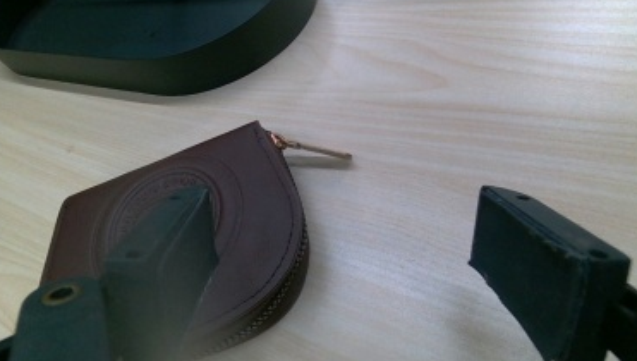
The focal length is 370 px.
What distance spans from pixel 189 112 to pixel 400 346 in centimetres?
16.7

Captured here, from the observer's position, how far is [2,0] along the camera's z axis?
322 millimetres

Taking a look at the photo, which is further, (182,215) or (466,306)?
(466,306)

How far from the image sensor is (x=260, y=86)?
213 mm

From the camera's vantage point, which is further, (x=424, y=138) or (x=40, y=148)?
(x=40, y=148)

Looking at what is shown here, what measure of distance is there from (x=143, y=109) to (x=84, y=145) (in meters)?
0.042

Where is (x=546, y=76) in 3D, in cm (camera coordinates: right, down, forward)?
(10.4, -4.7, 17.1)

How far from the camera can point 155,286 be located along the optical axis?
6.5 cm

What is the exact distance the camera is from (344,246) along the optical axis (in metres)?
0.152

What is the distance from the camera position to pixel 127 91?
0.792 feet

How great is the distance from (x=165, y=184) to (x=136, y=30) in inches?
7.21

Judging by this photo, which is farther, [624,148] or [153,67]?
[153,67]

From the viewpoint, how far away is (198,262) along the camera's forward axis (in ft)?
0.280

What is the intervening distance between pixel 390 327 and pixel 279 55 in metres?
0.163

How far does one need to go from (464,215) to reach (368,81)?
0.087 m

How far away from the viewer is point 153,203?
0.493 ft

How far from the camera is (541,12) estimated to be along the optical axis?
19.1 centimetres

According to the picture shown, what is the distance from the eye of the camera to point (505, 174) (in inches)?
5.99

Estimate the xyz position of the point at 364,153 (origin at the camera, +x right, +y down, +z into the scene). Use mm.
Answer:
(21, -12, 173)

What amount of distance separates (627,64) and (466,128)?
0.242ft

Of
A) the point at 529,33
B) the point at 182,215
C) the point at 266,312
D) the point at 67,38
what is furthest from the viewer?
the point at 67,38

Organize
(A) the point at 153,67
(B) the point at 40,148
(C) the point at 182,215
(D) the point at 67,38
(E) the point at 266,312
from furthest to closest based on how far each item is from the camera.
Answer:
(D) the point at 67,38 > (B) the point at 40,148 > (A) the point at 153,67 > (E) the point at 266,312 > (C) the point at 182,215

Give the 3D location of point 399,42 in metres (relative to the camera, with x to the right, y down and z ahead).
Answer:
(0.044, -0.076, 0.205)
